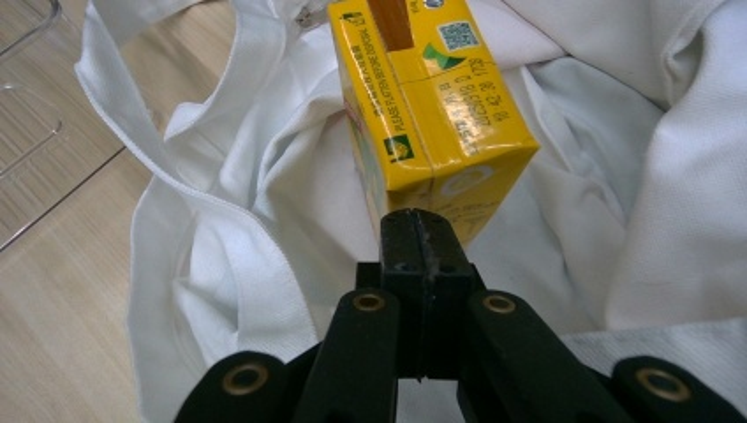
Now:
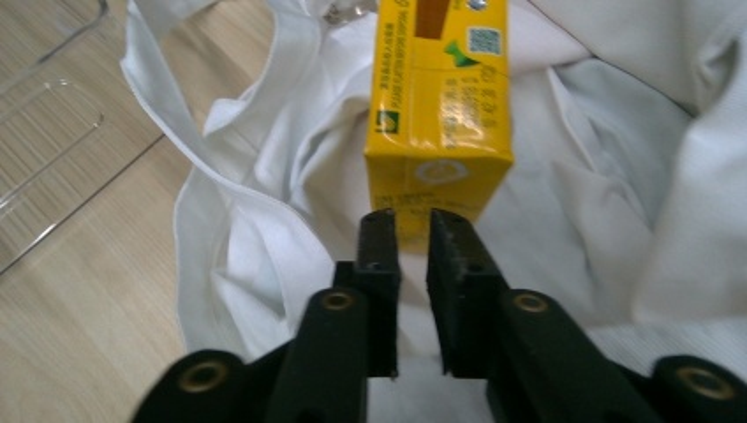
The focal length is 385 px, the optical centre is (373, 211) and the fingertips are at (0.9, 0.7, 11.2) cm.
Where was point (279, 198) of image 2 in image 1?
[241, 204]
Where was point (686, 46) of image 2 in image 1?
[654, 40]
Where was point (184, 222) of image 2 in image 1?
[143, 231]
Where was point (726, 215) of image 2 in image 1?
[696, 213]
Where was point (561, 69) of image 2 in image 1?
[535, 68]
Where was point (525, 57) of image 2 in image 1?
[500, 56]
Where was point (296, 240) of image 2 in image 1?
[256, 247]
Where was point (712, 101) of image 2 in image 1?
[681, 95]
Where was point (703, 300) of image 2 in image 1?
[676, 304]
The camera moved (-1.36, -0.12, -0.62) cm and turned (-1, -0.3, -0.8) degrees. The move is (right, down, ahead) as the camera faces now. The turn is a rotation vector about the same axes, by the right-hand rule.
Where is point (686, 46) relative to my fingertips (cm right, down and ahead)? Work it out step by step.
In image 1: (654, 40)
Lens distortion: small
With the camera's turn undone = (654, 40) rotated by (1, 0.3, 0.8) degrees = (662, 35)
Parallax in x = 662 − 686 = -24 px
Pixels from centre = 662 − 373 = 289 px
Depth = (focal length × move right − pixels from centre × move ahead) ÷ parallax = (385 × (-1.36) − 289 × (-0.62)) ÷ (-24) = (-523.6 − (-179.18)) ÷ (-24) = -344.42 ÷ (-24) = 14.4 cm
Right of the camera ≈ 11.9 cm
Down from the camera ≈ -6.2 cm
From the fingertips = (right, down, depth) − fingertips = (11.9, -6.2, 14.4) − (0.9, 0.7, 11.2) = (11.0, -6.9, 3.2) cm
If I closed now, would that point be between the fingertips? no
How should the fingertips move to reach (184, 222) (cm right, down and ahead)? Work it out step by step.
In image 1: (143, 231)
Lens distortion: small
With the camera's turn undone = (143, 231) rotated by (1, 0.3, 0.8) degrees = (146, 221)
Parallax in x = 146 − 184 = -38 px
Pixels from centre = 146 − 373 = -227 px
Depth = (focal length × move right − pixels from centre × move ahead) ÷ parallax = (385 × (-1.36) − (-227) × (-0.62)) ÷ (-38) = (-523.6 − 140.74) ÷ (-38) = -664.34 ÷ (-38) = 17.5 cm
Right of the camera = (x − centre x) × depth ÷ focal length = (184 − 373) × 17.5 ÷ 385 = -8.6 cm
Down from the camera = (y − centre y) × depth ÷ focal length = (222 − 211) × 17.5 ÷ 385 = 0.5 cm
From the fingertips = (right, down, depth) − fingertips = (-8.6, 0.5, 17.5) − (0.9, 0.7, 11.2) = (-9.5, -0.2, 6.3) cm
If I closed now, would that point be between the fingertips? no
